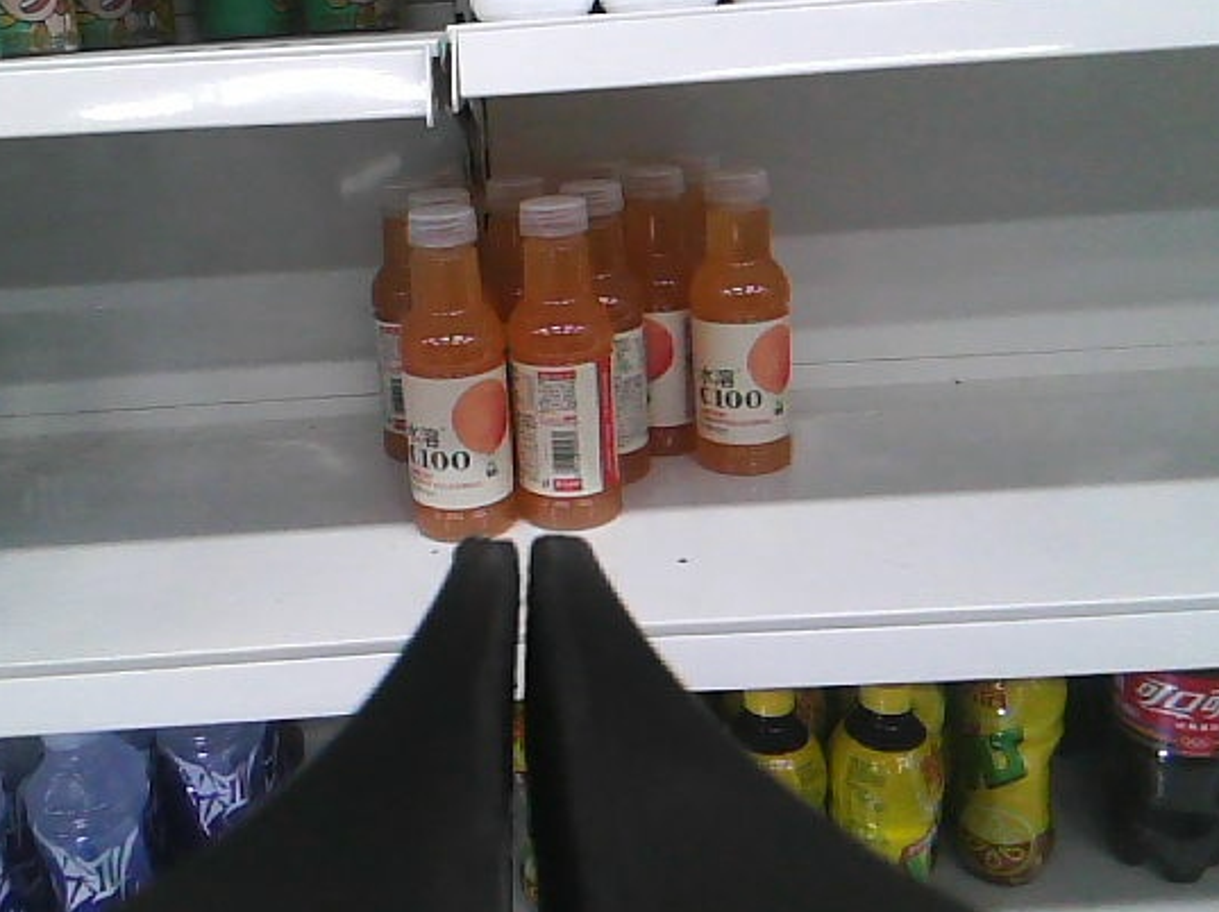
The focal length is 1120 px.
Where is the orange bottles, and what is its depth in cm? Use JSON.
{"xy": [566, 364], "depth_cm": 64.4}
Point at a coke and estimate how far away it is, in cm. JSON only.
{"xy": [1167, 770], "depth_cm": 73.8}
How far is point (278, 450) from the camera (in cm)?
83.0
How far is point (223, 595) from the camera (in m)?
0.629
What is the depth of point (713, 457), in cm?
74.0
